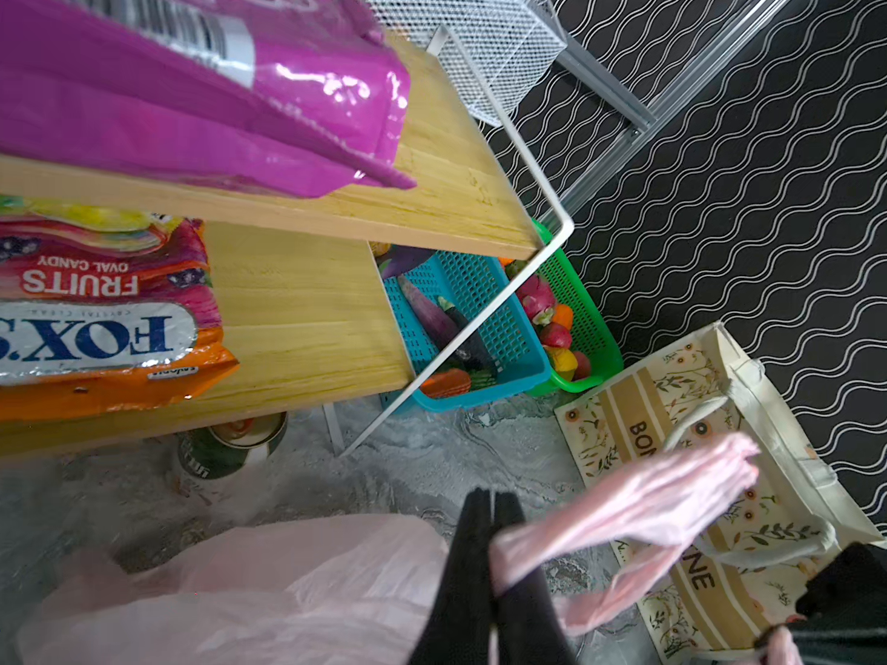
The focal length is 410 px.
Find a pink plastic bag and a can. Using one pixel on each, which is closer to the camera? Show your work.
Pink plastic bag: at (194, 63), depth: about 8.4 cm
Can: at (218, 450), depth: about 28.4 cm
Comparison: 8.4 < 28.4
Closer: pink plastic bag
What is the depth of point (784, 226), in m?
0.66
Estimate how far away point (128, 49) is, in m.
0.08
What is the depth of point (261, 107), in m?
0.09
